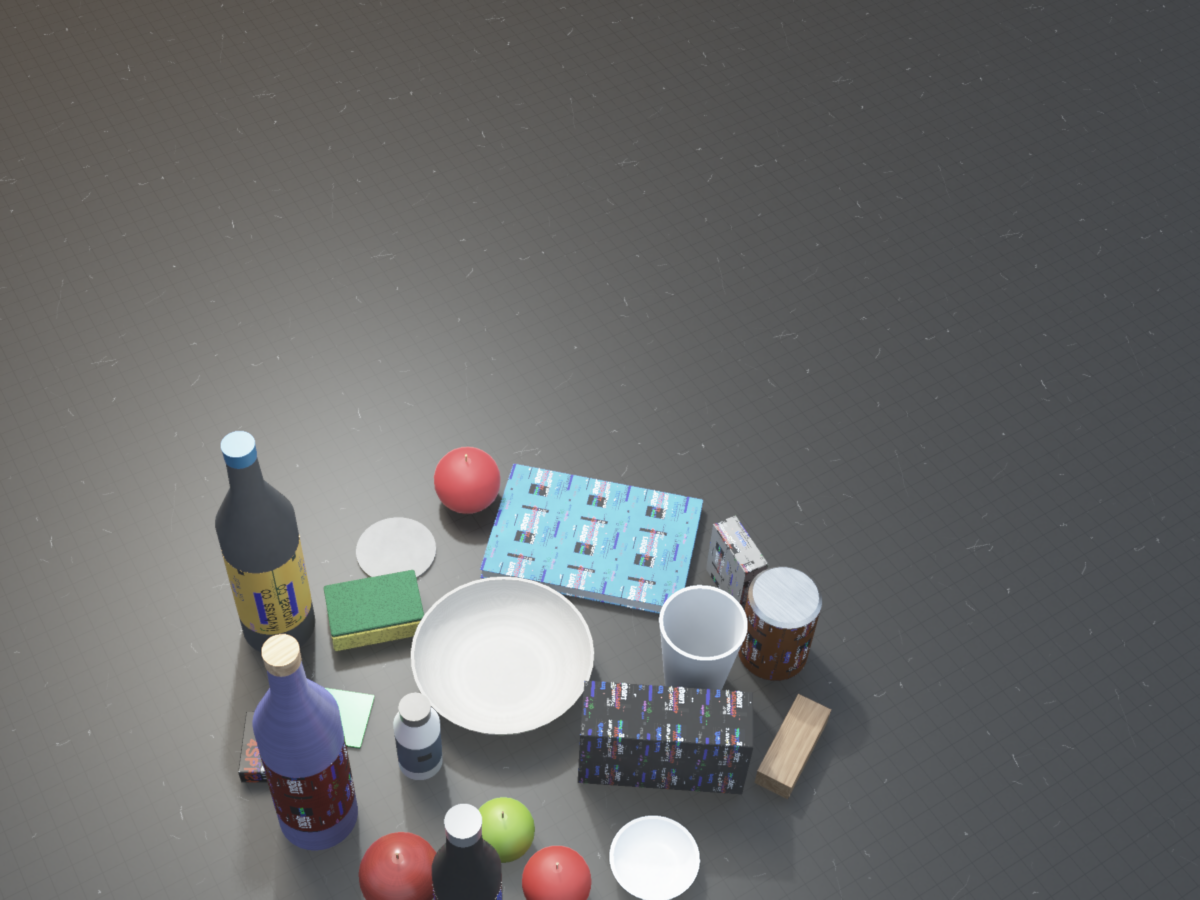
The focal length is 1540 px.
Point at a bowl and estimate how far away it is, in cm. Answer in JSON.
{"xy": [502, 655], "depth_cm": 161.0}
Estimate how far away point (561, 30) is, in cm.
229.0
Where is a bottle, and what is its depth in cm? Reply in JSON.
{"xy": [303, 752], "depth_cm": 132.6}
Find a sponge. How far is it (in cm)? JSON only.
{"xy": [373, 609], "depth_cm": 160.4}
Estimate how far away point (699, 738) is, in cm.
145.2
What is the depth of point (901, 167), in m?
2.12
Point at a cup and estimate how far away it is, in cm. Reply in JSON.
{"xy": [700, 634], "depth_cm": 159.0}
